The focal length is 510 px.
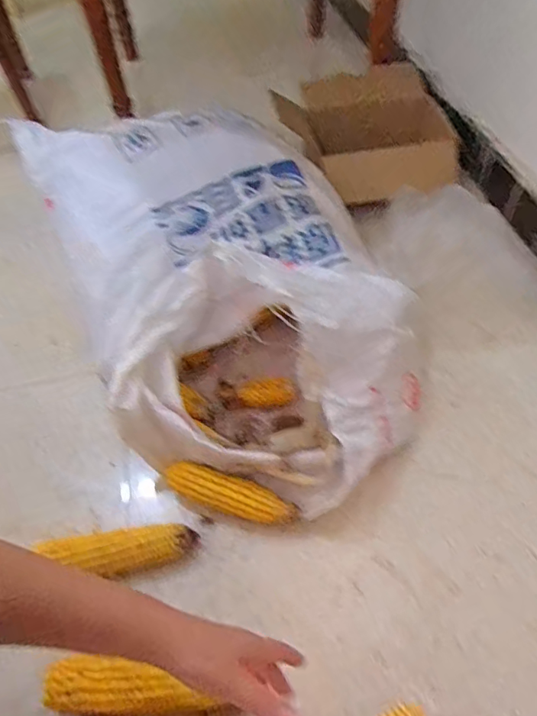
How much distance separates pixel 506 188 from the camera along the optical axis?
3.450ft

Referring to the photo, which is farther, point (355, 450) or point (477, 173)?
point (477, 173)

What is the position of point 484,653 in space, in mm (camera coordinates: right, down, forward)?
(250, 342, 588)

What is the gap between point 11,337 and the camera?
93.6cm

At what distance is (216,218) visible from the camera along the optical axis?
2.784ft

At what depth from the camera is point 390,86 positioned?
118.6 centimetres

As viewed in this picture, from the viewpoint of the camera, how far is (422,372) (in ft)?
2.59

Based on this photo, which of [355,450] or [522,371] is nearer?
[355,450]

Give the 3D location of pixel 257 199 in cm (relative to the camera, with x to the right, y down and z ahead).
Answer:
(-2.0, -27.6, 88.1)

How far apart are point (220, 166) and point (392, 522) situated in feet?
2.34

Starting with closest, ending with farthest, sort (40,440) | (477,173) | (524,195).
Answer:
(40,440) → (524,195) → (477,173)

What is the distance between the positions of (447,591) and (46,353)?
0.72m

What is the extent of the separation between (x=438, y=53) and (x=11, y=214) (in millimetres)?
1080

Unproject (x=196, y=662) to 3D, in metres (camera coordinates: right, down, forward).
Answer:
(-0.054, 0.228, 0.383)

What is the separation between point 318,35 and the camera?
6.646ft

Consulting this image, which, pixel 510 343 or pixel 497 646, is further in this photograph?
pixel 510 343

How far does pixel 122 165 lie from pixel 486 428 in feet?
2.50

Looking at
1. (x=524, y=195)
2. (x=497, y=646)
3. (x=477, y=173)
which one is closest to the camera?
(x=497, y=646)

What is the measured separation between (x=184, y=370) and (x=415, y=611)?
1.505ft

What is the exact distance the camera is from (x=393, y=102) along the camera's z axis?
1.20 metres

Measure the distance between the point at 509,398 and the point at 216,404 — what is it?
458mm

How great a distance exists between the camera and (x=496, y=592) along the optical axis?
2.029 feet

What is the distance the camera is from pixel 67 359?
0.88 metres
